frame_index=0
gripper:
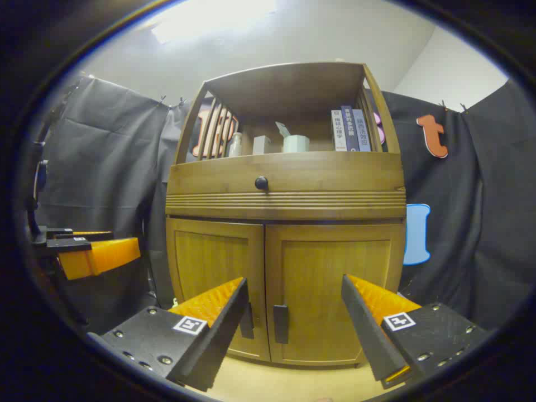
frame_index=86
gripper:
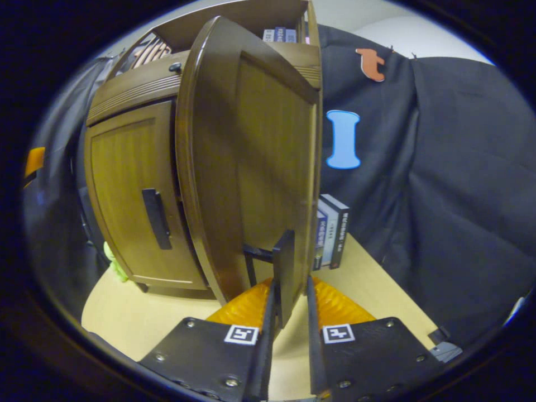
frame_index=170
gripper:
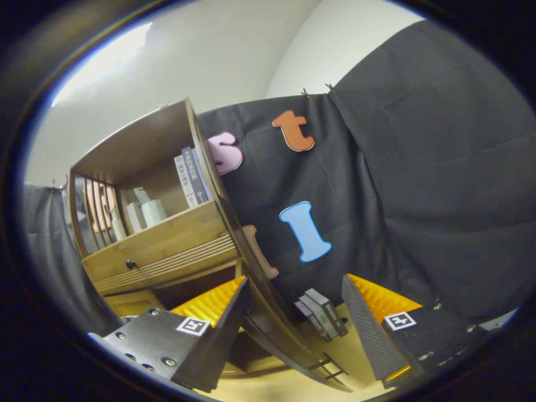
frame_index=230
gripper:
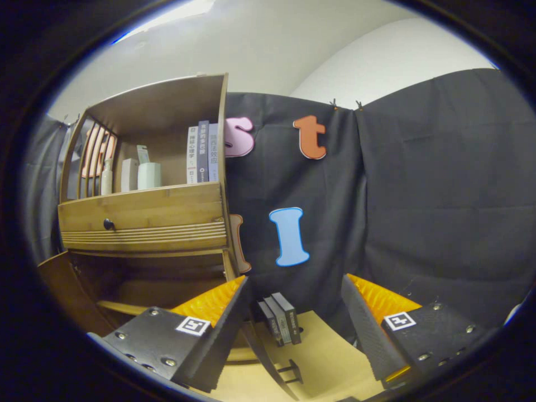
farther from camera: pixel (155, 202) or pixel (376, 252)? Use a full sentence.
Between pixel (155, 202) and pixel (376, 252), the one lying at greater depth is pixel (376, 252).
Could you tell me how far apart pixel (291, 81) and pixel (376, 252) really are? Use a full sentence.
The distance from pixel (291, 81) to pixel (376, 252) is 2921 mm.
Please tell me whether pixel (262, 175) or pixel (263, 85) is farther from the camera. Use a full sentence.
Checking pixel (262, 175) against pixel (263, 85), the farther from the camera turns out to be pixel (263, 85).
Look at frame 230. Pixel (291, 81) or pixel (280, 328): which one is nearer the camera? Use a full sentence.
Between pixel (291, 81) and pixel (280, 328), the lens is nearest to pixel (280, 328).
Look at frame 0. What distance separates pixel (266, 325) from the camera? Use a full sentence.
The camera sees pixel (266, 325) at a depth of 300 mm.
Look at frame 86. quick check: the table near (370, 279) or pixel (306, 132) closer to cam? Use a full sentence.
Comparing the table near (370, 279) and pixel (306, 132), the smaller distance from the camera belongs to pixel (306, 132).
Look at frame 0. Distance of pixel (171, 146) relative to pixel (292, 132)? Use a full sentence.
A string stretched from pixel (292, 132) to pixel (171, 146) would measure 621 mm.
